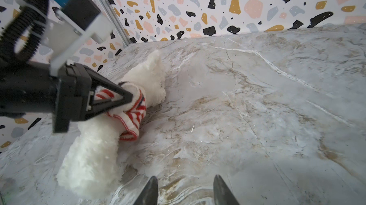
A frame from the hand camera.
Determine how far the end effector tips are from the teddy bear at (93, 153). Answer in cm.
19.1 cm
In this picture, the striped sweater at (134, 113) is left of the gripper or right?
Left
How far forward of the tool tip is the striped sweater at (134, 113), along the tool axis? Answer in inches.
6.6 in
